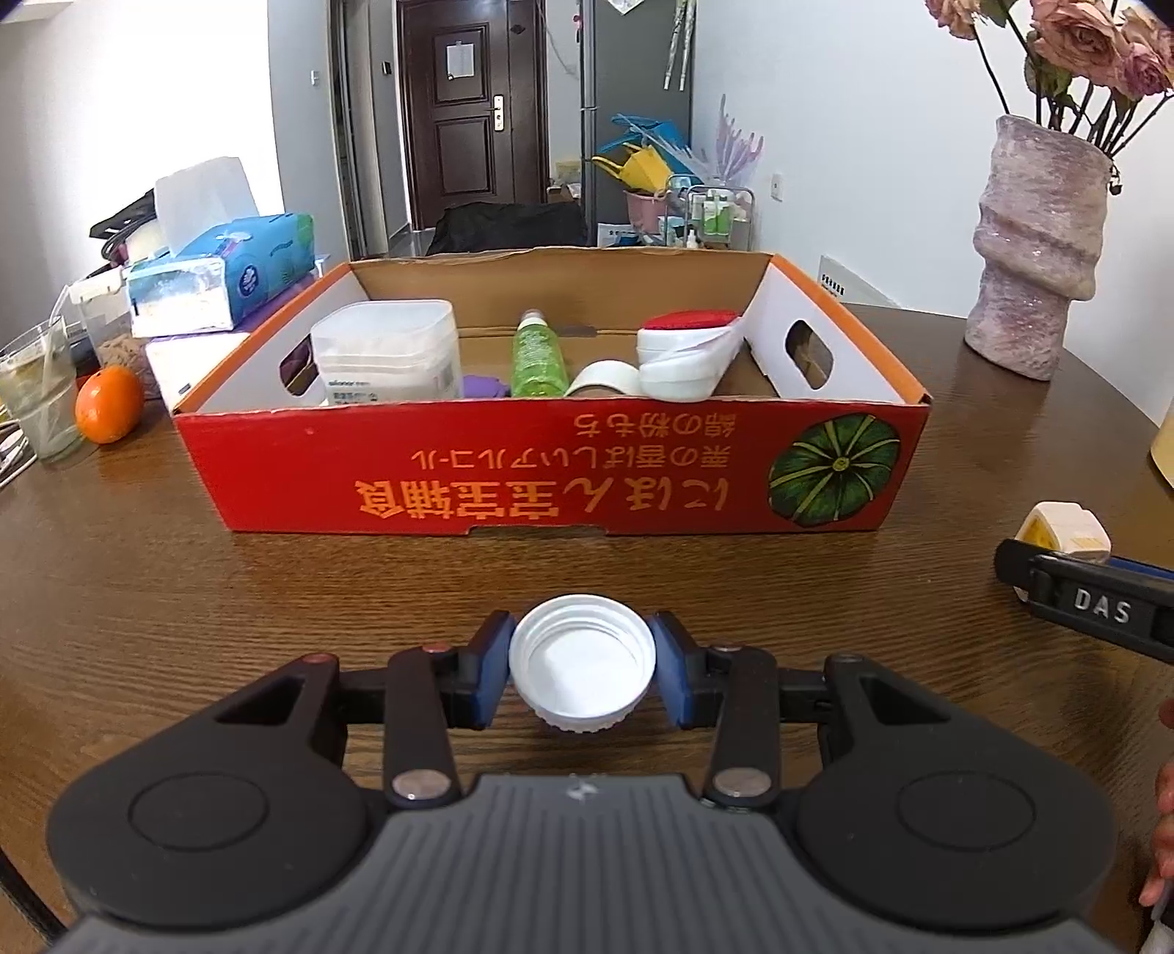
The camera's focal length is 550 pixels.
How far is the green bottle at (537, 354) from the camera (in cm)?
31.9
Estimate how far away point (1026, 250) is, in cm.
32.5
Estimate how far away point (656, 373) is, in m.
0.18
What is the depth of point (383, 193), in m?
3.25
